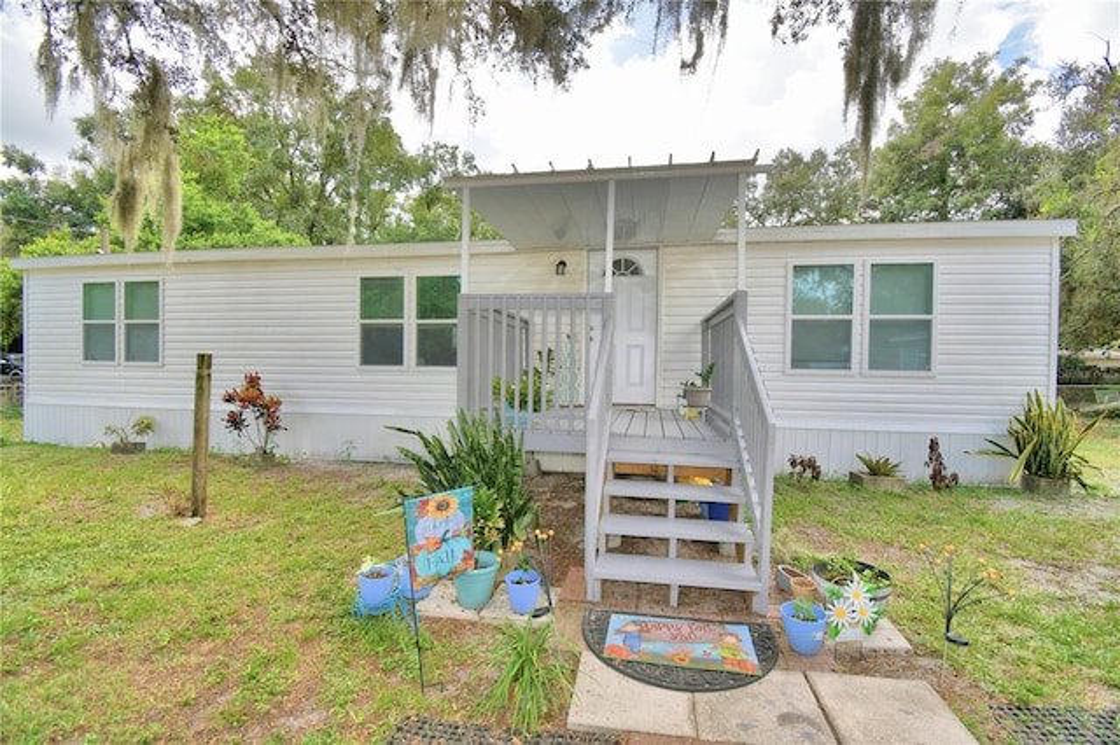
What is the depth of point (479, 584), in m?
2.766
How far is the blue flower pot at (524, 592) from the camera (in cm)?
271.3
